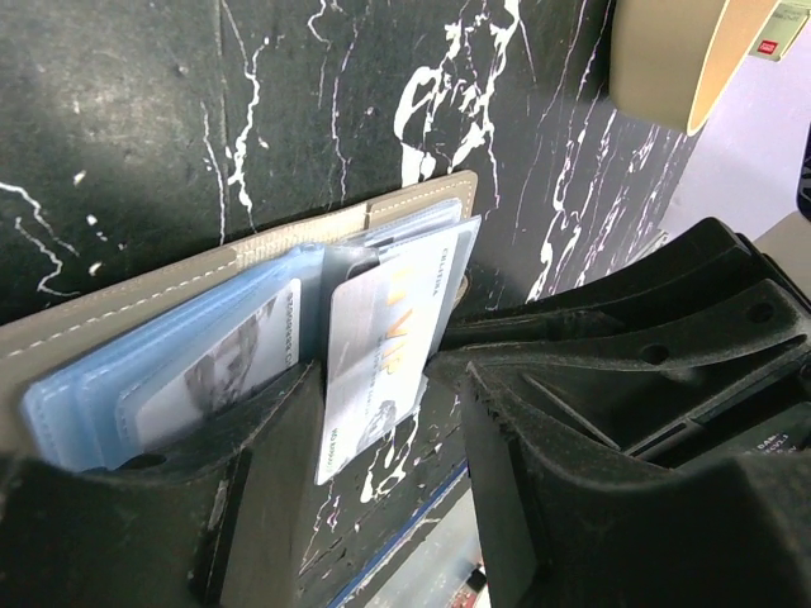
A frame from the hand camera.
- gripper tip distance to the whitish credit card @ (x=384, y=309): 18 millimeters.
